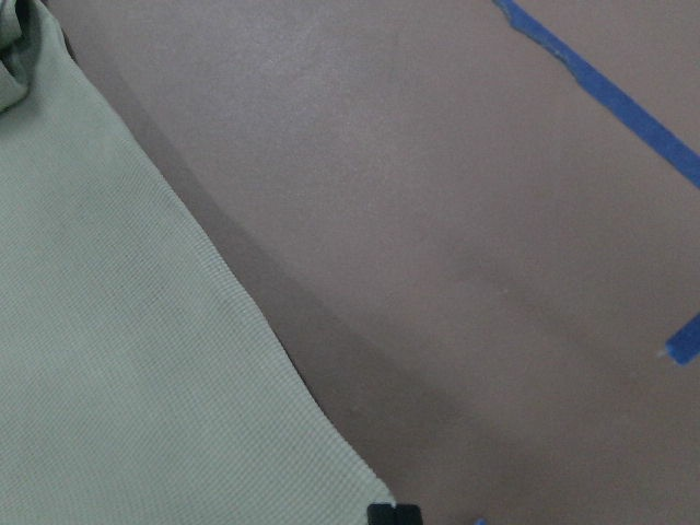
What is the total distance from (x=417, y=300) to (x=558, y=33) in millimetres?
134

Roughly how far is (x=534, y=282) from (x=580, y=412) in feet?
0.166

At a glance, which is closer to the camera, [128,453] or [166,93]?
[128,453]

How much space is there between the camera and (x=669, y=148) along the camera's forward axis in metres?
0.202

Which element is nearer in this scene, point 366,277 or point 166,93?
point 366,277

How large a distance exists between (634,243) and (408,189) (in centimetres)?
9.1

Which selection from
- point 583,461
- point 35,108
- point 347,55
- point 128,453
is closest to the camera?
point 583,461

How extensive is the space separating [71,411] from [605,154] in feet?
0.811

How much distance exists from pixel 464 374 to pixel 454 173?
0.084m

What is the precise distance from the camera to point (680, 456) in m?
0.177

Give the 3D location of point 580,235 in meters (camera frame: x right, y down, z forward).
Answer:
(0.091, -0.010, 0.200)

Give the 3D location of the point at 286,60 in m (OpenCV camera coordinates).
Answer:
(-0.031, -0.096, 0.243)

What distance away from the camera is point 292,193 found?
0.226 metres

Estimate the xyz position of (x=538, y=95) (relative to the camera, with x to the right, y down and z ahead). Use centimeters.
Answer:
(8.0, -7.1, 21.7)

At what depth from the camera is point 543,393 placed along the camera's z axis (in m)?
0.189

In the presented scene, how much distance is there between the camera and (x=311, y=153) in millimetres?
229

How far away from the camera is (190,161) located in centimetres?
23.9

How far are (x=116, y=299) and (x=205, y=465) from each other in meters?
0.085

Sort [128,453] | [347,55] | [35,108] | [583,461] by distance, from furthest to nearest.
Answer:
1. [35,108]
2. [347,55]
3. [128,453]
4. [583,461]

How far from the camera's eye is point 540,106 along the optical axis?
0.216 m

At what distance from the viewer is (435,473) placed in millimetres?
189

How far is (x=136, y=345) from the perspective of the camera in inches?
8.57

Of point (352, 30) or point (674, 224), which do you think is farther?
point (352, 30)
